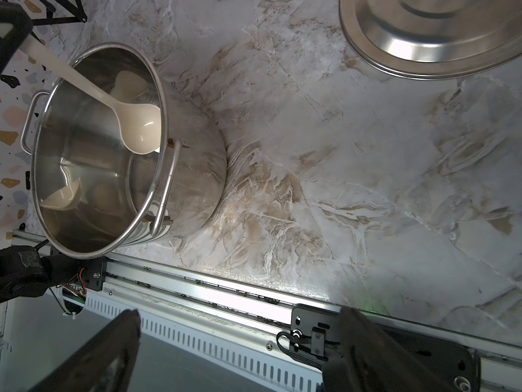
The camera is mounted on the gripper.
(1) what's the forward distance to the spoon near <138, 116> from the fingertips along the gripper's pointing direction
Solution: 0.291 m.
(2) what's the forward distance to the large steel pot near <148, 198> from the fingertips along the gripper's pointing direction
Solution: 0.143 m.
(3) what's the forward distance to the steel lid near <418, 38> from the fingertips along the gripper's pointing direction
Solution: 0.276 m.
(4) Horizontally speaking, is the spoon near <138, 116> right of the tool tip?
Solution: No.
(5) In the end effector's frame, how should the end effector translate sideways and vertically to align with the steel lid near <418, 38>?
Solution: Right 0.227 m, up 0.130 m.
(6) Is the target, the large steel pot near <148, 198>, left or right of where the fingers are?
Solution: Left.
